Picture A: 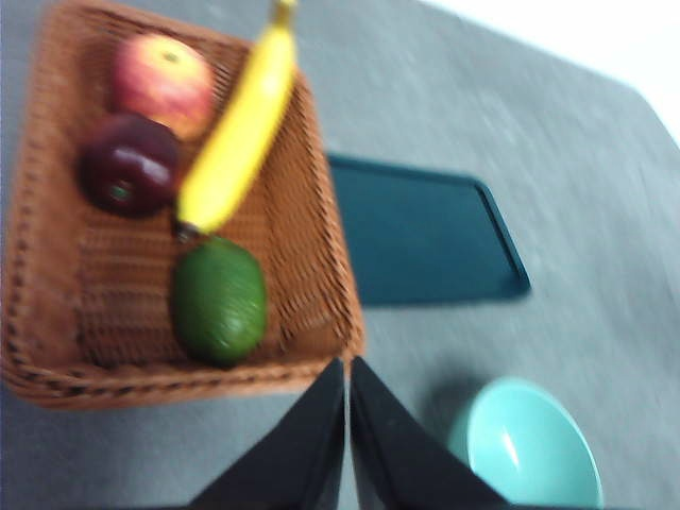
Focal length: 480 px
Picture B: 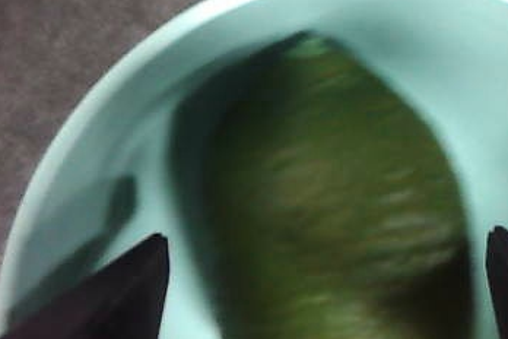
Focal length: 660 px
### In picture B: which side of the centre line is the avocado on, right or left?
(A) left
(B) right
B

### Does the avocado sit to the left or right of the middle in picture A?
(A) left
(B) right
A

